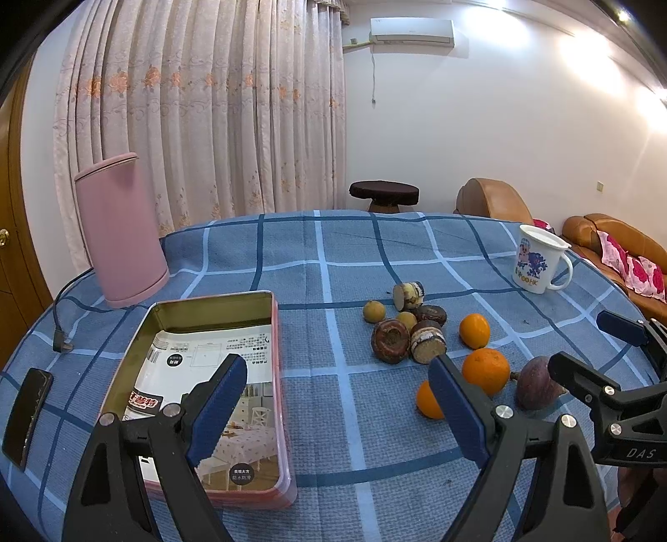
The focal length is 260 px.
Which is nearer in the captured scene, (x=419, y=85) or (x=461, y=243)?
(x=461, y=243)

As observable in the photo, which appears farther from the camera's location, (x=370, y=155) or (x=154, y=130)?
(x=370, y=155)

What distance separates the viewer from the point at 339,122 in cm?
209.8

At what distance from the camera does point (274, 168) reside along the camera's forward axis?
1496mm

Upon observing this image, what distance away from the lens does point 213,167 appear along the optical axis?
1068mm

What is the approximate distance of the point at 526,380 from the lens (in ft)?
0.548

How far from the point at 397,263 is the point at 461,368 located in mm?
226

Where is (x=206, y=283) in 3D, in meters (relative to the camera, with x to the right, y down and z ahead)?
(-0.201, -0.006, 0.363)

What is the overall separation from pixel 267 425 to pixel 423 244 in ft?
1.288

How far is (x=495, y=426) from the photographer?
6.3 centimetres

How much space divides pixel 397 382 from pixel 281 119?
1781 millimetres

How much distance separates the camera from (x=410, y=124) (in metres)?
2.074

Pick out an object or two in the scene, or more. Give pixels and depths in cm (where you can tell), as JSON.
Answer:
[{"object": "fruits", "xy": [486, 371], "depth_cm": 18.2}, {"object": "pink cylinder", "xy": [121, 229], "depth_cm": 26.7}, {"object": "open pink tin", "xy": [209, 367]}, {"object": "sofa", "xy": [628, 237]}, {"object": "passion fruit", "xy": [536, 382], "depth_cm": 15.6}, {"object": "black phone", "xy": [27, 417]}]

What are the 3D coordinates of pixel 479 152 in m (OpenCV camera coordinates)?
(1.396, -1.314, 1.956)

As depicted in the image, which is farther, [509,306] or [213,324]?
[509,306]

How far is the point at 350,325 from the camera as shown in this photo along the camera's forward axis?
28.7 centimetres

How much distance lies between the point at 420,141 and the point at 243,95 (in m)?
1.774

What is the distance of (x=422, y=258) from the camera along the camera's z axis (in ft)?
1.397
